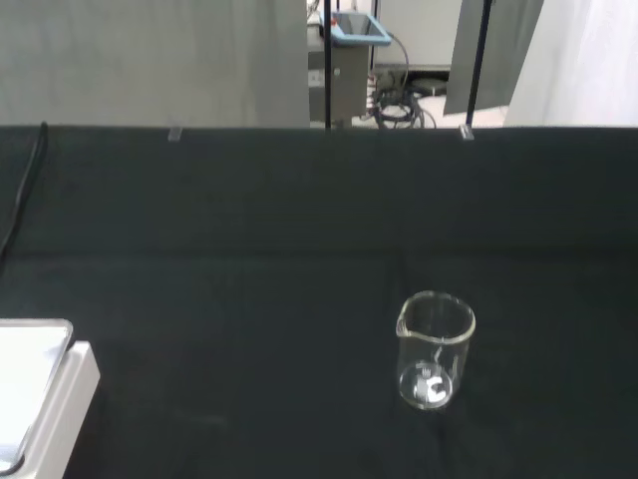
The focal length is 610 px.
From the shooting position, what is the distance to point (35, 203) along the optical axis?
0.873m

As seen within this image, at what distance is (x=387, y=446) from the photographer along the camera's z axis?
1.885 ft

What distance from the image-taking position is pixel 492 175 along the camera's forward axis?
3.100 feet

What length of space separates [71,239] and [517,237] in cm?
59.5

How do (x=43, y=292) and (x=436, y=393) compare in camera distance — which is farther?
(x=43, y=292)

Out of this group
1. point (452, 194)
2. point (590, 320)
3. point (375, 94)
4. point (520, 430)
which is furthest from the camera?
point (375, 94)

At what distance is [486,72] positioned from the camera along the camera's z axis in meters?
2.077

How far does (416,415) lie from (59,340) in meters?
0.346

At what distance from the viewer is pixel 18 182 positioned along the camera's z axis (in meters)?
0.916

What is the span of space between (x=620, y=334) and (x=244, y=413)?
1.392ft

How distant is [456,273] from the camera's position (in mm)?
766

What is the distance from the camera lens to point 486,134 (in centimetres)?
104.6

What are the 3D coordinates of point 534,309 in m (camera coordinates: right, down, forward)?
(0.250, 0.082, 0.719)

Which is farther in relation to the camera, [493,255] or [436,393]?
[493,255]

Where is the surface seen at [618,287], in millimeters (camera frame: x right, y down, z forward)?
(361, 58, 749)

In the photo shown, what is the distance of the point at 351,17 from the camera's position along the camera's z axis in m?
2.179

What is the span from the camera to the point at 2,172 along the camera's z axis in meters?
0.938

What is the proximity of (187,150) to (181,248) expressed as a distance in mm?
254

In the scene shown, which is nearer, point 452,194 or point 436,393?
point 436,393

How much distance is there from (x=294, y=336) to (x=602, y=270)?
40.1cm

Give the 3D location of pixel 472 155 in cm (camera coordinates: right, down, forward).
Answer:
(24.3, -13.8, 99.0)

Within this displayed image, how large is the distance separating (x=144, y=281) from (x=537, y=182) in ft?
1.943

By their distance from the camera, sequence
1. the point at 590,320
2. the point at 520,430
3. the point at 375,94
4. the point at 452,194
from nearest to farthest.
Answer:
the point at 520,430, the point at 590,320, the point at 452,194, the point at 375,94
